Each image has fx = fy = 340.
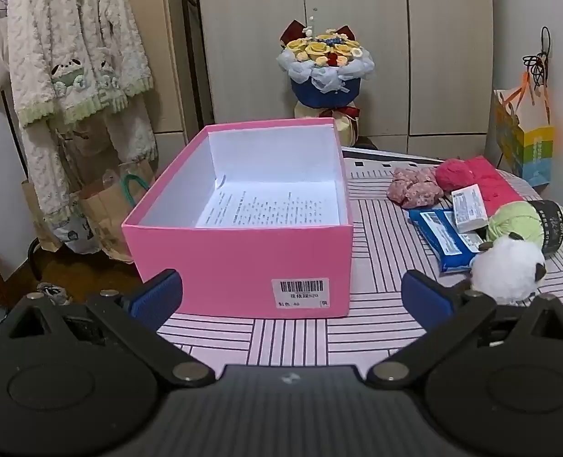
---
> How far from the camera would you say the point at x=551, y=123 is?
about 0.689 m
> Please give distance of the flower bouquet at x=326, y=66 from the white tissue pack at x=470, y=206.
about 0.592 m
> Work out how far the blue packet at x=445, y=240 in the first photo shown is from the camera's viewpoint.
about 0.378 m
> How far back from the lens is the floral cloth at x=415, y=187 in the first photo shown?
about 0.454 m
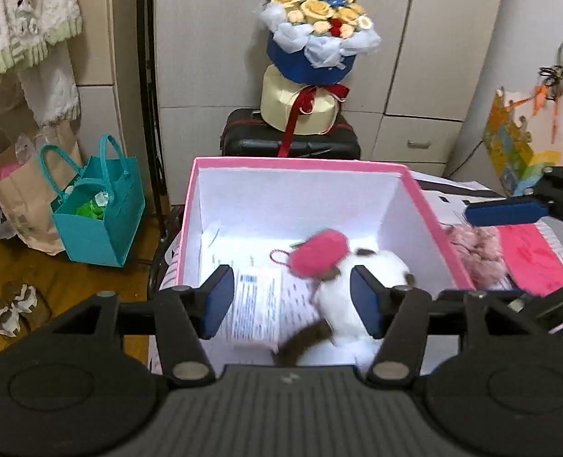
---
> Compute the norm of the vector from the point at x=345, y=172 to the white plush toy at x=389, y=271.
about 0.104 m
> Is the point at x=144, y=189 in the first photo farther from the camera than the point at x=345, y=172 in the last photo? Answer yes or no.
yes
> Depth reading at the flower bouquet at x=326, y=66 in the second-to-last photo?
about 0.812 m
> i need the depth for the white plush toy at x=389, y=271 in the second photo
about 0.274 m
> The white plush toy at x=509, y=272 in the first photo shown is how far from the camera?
about 0.277 m
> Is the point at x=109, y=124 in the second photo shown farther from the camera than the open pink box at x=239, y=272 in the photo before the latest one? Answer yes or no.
yes
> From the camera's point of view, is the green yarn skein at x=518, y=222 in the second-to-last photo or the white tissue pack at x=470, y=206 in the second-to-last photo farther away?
the white tissue pack
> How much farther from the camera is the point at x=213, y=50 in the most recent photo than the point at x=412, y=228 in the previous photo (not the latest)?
0.378 m
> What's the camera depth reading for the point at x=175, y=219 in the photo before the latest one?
about 0.408 m
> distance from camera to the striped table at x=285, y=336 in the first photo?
about 0.316 m
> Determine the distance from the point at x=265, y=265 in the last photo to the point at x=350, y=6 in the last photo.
about 0.593 m
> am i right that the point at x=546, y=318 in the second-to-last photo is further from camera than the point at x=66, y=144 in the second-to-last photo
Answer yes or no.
no
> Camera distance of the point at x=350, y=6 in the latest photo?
about 0.609 m
